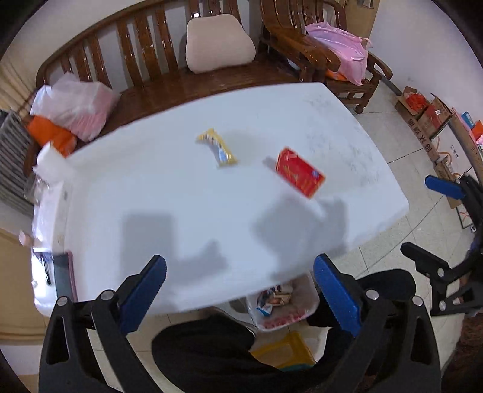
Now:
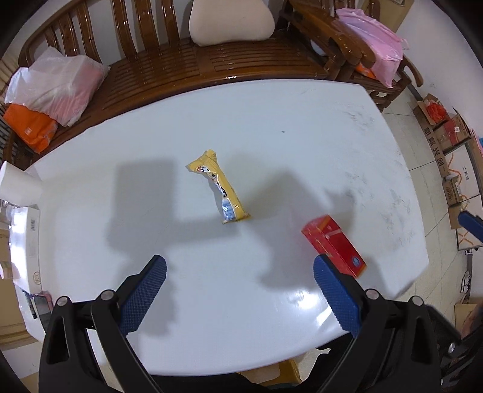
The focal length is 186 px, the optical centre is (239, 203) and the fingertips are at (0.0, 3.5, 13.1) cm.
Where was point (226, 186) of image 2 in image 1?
[221, 143]
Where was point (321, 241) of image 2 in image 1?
[285, 165]
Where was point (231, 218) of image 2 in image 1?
[225, 160]
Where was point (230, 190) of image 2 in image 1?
[224, 145]
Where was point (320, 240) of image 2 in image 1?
[285, 165]
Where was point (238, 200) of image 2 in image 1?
[229, 151]
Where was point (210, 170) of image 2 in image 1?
[211, 136]
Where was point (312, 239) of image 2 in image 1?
[281, 168]
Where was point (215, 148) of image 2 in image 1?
[213, 127]
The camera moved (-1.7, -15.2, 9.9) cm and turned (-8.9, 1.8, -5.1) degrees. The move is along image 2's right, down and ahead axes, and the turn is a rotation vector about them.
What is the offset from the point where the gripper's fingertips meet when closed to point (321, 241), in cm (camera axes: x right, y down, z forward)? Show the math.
Match in image 1: (285, 165)
Lens distortion: small
Corrected for the turn = (285, 165) rotated by (8.9, -1.8, 5.1) degrees = (285, 138)
Disparity in y = 138 - 241 = -103 px
Pixels from centre = 138 - 203 = -65 px
Depth = (focal length × move down - pixels from centre × move ahead) / disparity = (186 × (-15.2) - (-65) × 9.9) / (-103) = (-2827.2 - (-643.5)) / (-103) = -2183.7 / (-103) = 21.2 cm
Right of the camera ≈ 10.3 cm
Down from the camera ≈ 4.7 cm
Offset = (right, down, depth) - fingertips = (10.3, 4.7, 21.2) - (0.0, 3.5, 13.1) = (10.3, 1.2, 8.1) cm
Between the fingers? no
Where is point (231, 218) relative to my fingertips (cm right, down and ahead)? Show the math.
Match in image 1: (225, 160)
Lens distortion: small
Corrected for the turn = (225, 160) rotated by (8.9, -1.8, 5.1) degrees = (224, 127)
Disparity in y = 127 - 218 = -91 px
Pixels from centre = 127 - 203 = -76 px
Depth = (focal length × move down - pixels from centre × move ahead) / disparity = (186 × (-15.2) - (-76) × 9.9) / (-91) = (-2827.2 - (-752.4)) / (-91) = -2074.8 / (-91) = 22.8 cm
Right of the camera = (x - centre x) × depth / focal length = (231 - 239) × 22.8 / 186 = -1.0 cm
Down from the camera = (y - centre y) × depth / focal length = (218 - 203) × 22.8 / 186 = 1.8 cm
Offset = (right, down, depth) - fingertips = (-1.0, 1.8, 22.8) - (0.0, 3.5, 13.1) = (-1.0, -1.7, 9.7) cm
Between the fingers? no
